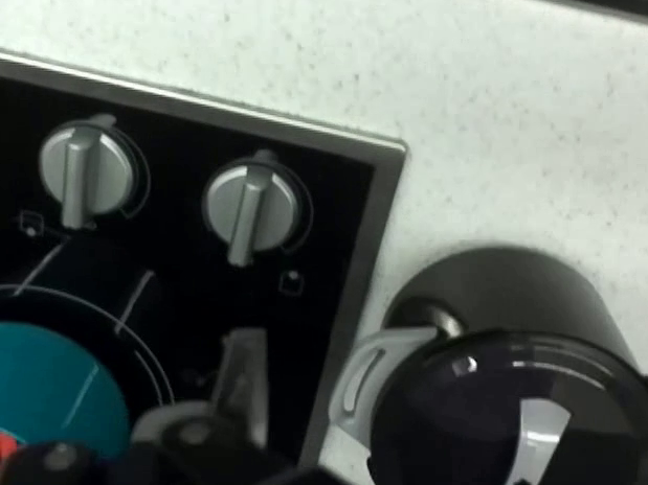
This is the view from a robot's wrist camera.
- Camera-to-teal pot at [26, 371] range?
A: 0.348 m
B: 1.287 m
C: 0.832 m
D: 0.538 m
- A
- What's the camera's distance to the spot at pixel [564, 349]?
A: 0.276 m
B: 0.603 m
- A
- Need depth of the lid at [470, 433] from the camera.
A: 0.105 m
B: 0.477 m
C: 0.174 m
D: 0.288 m
- D
- Please tell me the depth of the spot at pixel [227, 12] as seen from the camera.
A: 0.152 m
B: 0.313 m
- B
